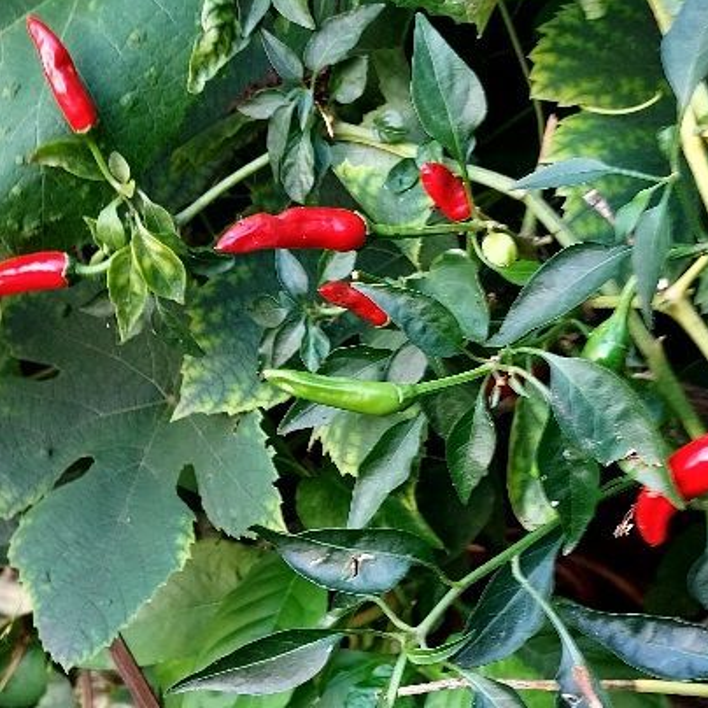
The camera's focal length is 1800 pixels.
[request] Estimate the real-world distance between point (62, 535) and the curved red pepper at (297, 232).
Options: 3.4 inches | 2.3 inches | 5.1 inches | 7.5 inches
[reply] 7.5 inches
[request] What's the camera depth reading for the plant stem at (502, 561)?
Options: 23.0 inches | 41.1 inches
[reply] 23.0 inches
[request] Depth of the curved red pepper at (297, 232) from the viewer?
Options: 39.6 inches | 24.0 inches
[reply] 24.0 inches
[request] How far from the camera would you say the broad green leaf at (351, 556) is?
Options: 33.1 inches | 47.6 inches | 23.1 inches | 68.4 inches
[reply] 23.1 inches
[request] What is the distance between the camera and the green chili pepper at (344, 391)?
Options: 10.3 inches | 43.9 inches | 21.3 inches
[reply] 21.3 inches
